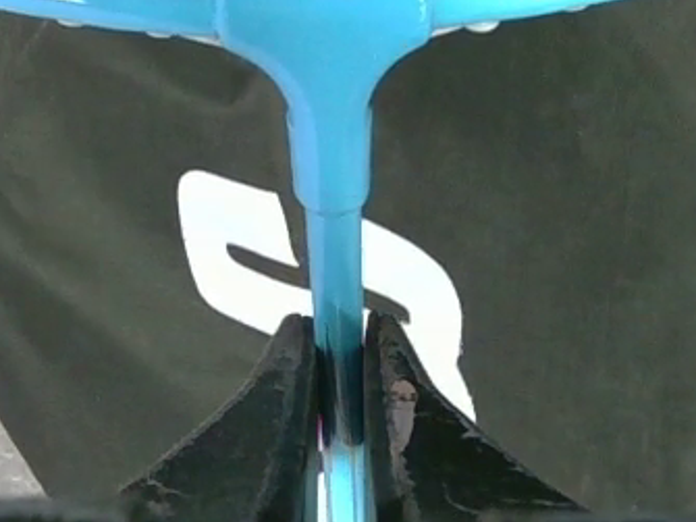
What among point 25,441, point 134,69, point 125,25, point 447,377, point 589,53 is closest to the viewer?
point 125,25

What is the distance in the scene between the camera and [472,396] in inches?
8.78

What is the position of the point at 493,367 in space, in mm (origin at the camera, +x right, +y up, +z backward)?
(35, -25, -217)

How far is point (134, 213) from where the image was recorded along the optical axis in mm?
216

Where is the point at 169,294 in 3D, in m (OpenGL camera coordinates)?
(-0.045, -0.008, -0.228)

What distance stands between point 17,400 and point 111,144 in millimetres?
96

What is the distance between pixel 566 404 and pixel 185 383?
9.9 centimetres

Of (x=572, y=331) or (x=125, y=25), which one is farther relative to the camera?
(x=572, y=331)

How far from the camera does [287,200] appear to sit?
20.4cm

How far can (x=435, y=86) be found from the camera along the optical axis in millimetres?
184

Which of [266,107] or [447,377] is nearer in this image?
[266,107]

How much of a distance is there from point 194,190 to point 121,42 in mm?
37

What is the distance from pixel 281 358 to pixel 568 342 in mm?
108

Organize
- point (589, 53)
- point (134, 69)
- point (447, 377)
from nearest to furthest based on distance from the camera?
1. point (589, 53)
2. point (134, 69)
3. point (447, 377)

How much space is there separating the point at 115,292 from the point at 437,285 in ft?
0.273

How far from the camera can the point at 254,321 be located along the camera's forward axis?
0.745 feet

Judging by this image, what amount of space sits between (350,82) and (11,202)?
15.1 cm

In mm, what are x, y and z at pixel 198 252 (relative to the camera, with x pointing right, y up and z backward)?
(-36, 2, -219)

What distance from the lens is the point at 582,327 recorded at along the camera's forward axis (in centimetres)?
20.6

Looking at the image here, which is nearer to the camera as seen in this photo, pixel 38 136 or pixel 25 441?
pixel 38 136

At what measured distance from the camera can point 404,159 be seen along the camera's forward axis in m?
0.194

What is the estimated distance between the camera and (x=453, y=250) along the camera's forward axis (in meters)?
0.203

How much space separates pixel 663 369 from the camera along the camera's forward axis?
20.7cm
